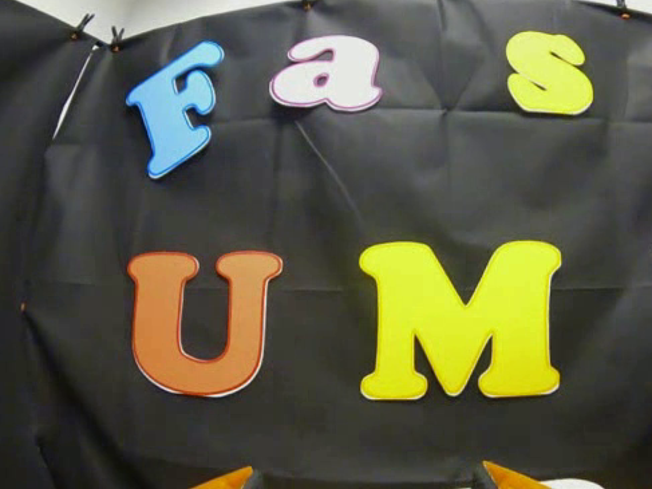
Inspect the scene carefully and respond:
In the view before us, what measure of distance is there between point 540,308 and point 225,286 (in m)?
0.509

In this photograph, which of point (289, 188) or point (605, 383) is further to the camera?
point (289, 188)

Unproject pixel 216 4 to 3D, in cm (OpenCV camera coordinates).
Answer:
(-33.5, -78.4, 100.9)

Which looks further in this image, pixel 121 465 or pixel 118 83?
pixel 118 83

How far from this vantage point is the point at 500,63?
0.715 m

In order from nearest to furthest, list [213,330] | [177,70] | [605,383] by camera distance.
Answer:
[605,383] → [213,330] → [177,70]

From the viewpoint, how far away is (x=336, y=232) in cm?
68.5

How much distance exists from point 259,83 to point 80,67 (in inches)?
23.08

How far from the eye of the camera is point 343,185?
2.316 ft

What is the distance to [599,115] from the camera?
648mm

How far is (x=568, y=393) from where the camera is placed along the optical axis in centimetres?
53.9

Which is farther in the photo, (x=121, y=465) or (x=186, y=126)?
(x=186, y=126)

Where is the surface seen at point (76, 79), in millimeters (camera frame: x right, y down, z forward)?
(-680, -517, 921)

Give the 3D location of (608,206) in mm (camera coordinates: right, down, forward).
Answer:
(469, -85, 598)

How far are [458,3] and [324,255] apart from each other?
708 mm

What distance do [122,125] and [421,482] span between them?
0.991 meters

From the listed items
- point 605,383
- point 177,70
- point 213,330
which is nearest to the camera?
point 605,383

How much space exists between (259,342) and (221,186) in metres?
0.321

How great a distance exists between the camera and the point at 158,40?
92.7cm

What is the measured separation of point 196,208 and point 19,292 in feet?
1.458

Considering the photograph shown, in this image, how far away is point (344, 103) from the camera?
759mm

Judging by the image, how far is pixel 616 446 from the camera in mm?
489

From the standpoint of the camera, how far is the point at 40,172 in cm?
81.4
